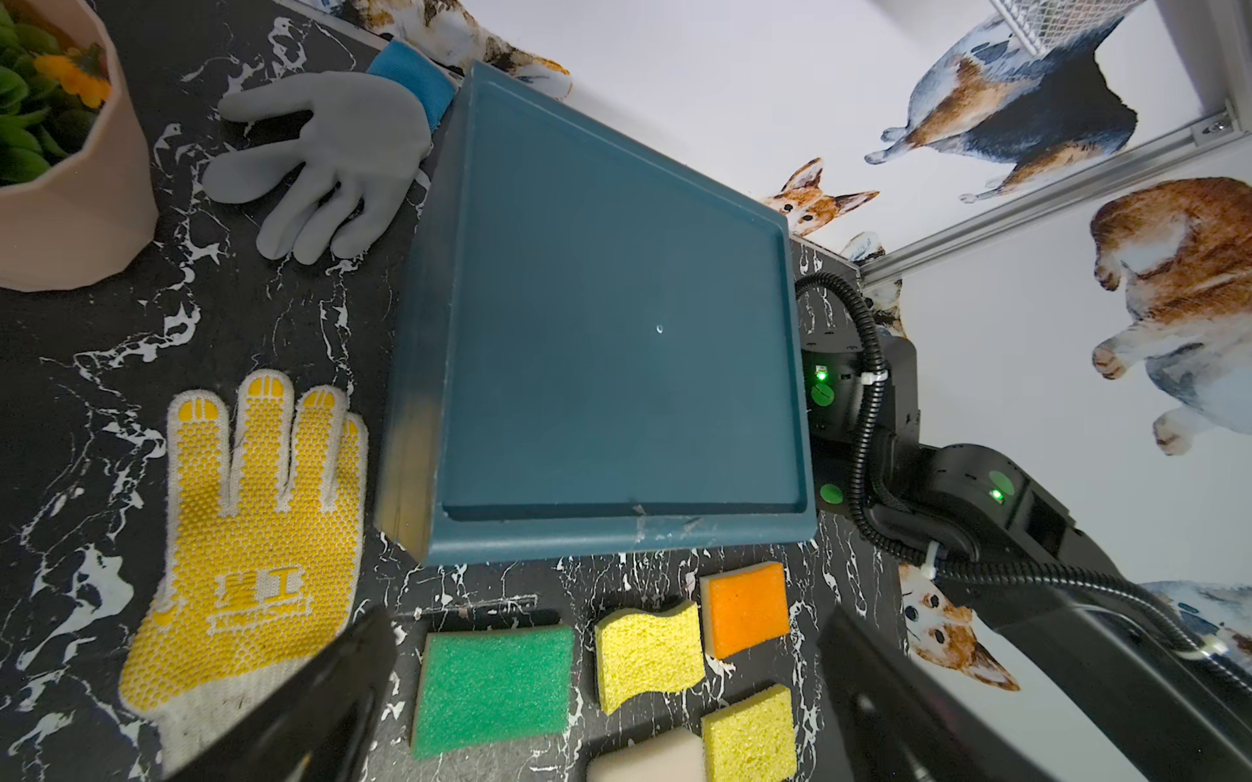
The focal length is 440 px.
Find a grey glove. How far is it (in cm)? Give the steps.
Position in the image: (325, 161)
Edge pixels: (304, 263), (329, 71)
Span in pixels = sqrt((329 - 304)^2 + (263 - 71)^2) = 194 px
Physical span ≈ 14.7 cm
Distance = focal length * physical span / span in pixels = 440 * 14.7 / 194 = 33.3 cm
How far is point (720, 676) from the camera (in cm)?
45.9
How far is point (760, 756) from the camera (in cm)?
44.9
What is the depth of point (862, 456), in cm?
27.5
